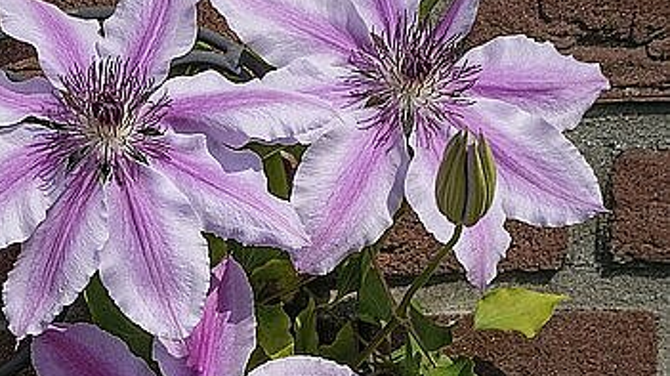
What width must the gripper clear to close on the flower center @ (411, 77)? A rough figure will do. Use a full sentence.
The true width of the flower center @ (411, 77) is 54mm.
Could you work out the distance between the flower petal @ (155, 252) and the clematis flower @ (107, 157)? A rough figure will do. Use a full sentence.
The 3D distance between the flower petal @ (155, 252) and the clematis flower @ (107, 157) comes to 52mm.
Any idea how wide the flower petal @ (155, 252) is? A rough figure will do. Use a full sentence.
The span of the flower petal @ (155, 252) from edge to edge is 43mm.
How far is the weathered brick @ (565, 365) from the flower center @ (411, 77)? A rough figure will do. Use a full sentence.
The distance from the weathered brick @ (565, 365) to the flower center @ (411, 77) is 195mm.
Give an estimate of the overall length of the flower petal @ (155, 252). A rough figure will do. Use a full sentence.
The longest measurement of the flower petal @ (155, 252) is around 70mm.
